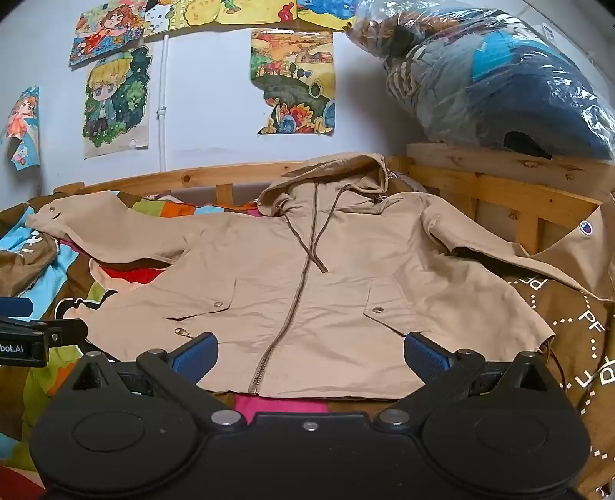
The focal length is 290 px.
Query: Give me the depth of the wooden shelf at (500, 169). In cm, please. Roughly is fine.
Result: 46 centimetres
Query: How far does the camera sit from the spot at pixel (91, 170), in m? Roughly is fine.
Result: 0.71 metres
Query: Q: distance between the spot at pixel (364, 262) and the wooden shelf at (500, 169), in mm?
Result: 343 millimetres
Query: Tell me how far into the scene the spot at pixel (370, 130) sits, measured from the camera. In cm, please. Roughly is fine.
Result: 84 centimetres
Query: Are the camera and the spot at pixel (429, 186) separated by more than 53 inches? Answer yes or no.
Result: no
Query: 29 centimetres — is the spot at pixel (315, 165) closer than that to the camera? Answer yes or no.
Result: no
